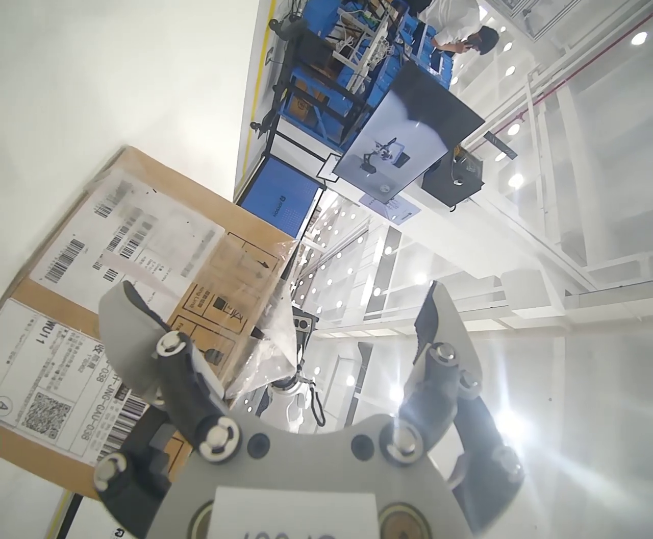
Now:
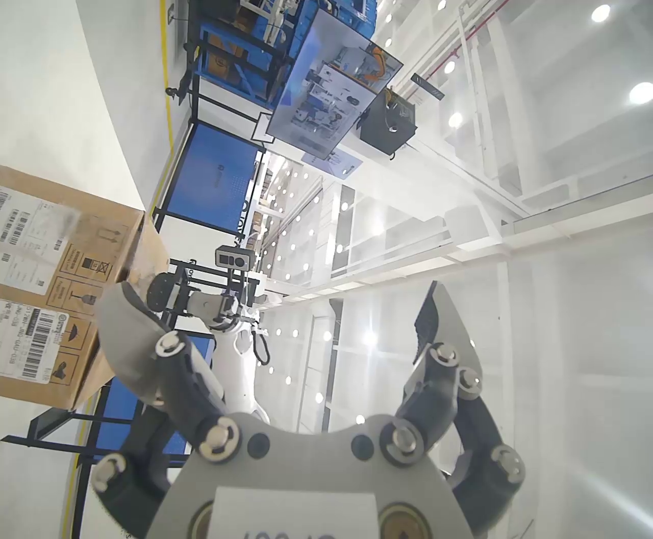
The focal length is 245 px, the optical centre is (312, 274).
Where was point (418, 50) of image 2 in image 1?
[482, 111]
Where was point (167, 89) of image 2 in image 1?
[252, 123]
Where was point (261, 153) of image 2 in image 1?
[321, 190]
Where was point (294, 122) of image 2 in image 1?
[361, 165]
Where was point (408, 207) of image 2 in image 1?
[461, 262]
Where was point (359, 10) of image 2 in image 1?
[436, 69]
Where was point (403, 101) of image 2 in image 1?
[471, 156]
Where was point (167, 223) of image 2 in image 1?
hidden
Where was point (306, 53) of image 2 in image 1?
[386, 103]
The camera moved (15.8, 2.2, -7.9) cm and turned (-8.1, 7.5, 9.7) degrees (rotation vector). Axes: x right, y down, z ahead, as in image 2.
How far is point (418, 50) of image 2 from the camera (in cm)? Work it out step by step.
Match in image 1: (482, 111)
Lens distortion: too large to triangulate
Depth ≈ 517.5 cm
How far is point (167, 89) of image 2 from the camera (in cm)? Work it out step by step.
Match in image 1: (252, 123)
Lens distortion: too large to triangulate
Depth ≈ 224.4 cm
